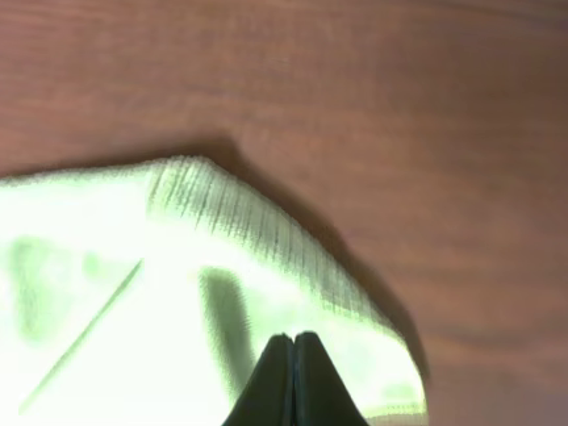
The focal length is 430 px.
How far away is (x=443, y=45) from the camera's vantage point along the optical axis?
22.4 centimetres

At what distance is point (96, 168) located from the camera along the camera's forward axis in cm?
23.5

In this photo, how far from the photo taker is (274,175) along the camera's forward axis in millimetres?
230

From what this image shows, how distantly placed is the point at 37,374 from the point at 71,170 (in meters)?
0.108

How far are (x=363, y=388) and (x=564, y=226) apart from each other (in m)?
0.137

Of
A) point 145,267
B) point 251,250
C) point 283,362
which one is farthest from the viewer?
point 145,267

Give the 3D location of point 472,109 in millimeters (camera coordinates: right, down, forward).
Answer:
(100, -55, 224)

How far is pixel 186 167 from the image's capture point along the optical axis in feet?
0.660

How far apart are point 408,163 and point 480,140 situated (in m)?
0.040

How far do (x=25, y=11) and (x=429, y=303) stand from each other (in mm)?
273

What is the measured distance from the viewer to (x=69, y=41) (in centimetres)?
23.3

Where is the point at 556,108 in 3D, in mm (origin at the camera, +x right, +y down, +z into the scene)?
(144, -55, 222)

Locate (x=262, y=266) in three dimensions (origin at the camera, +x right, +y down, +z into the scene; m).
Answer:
(-0.010, 0.025, 0.198)

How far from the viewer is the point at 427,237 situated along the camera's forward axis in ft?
0.745

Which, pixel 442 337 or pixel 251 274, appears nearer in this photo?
pixel 251 274

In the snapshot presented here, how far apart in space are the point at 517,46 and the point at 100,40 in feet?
0.737

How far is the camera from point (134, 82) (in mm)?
232

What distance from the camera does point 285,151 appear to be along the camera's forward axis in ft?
0.753

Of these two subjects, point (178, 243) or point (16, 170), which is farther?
point (16, 170)

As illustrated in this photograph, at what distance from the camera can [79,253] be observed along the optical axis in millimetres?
218

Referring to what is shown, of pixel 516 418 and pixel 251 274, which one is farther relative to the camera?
pixel 516 418

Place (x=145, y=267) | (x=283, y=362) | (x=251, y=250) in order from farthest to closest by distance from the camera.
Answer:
(x=145, y=267), (x=251, y=250), (x=283, y=362)

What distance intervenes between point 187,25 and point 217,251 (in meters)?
0.126
